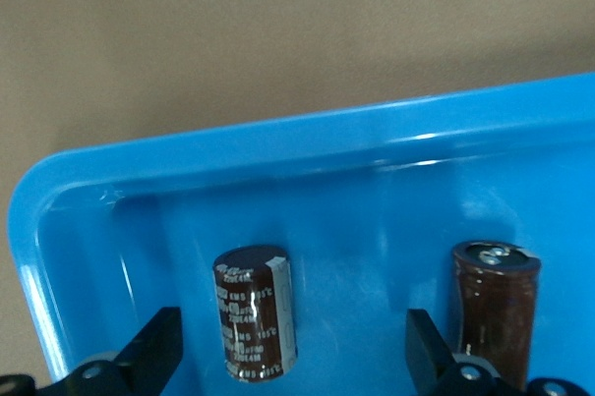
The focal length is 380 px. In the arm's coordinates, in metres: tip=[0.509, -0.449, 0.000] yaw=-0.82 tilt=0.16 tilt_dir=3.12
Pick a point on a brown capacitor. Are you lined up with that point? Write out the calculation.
Brown capacitor: at (254, 312)
Where the gripper would land: (293, 329)
Gap right in the picture ≈ -0.011 m
Gap up in the picture ≈ 0.019 m
Picture right, in the arm's axes = (cos(yaw), sin(yaw)) = (cos(-0.82), sin(-0.82)) = (0.682, -0.731)
Picture up, in the arm's axes = (-sin(yaw), cos(yaw)) = (0.731, 0.682)
Move = gap right × picture right + gap up × picture up = -0.011 × (0.682, -0.731) + 0.019 × (0.731, 0.682) = (0.006, 0.021) m
Goal = tip + move = (0.509, -0.449) + (0.006, 0.021) = (0.515, -0.428) m
Length of the move = √(0.006² + 0.021²) = 0.022 m
Lined up (within 0.02 m)? 0.022 ≥ 0.02, so no
